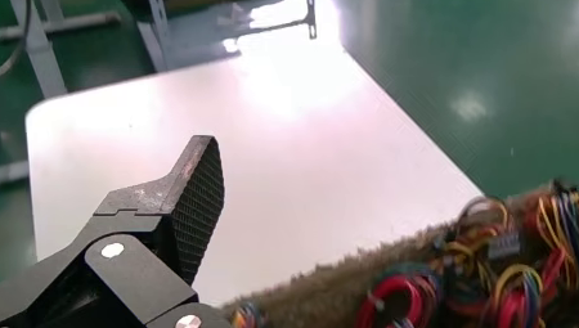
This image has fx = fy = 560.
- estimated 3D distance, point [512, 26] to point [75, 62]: 1.77 m
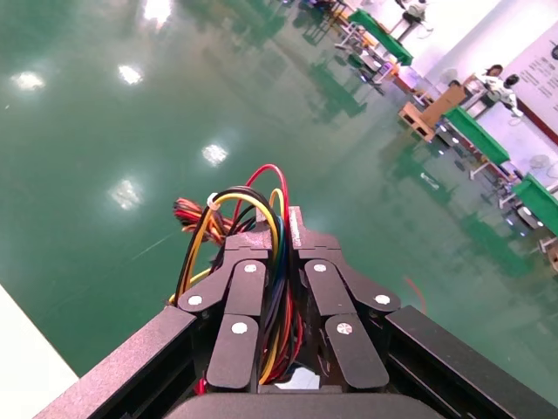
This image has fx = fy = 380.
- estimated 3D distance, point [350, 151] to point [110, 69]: 1.86 m
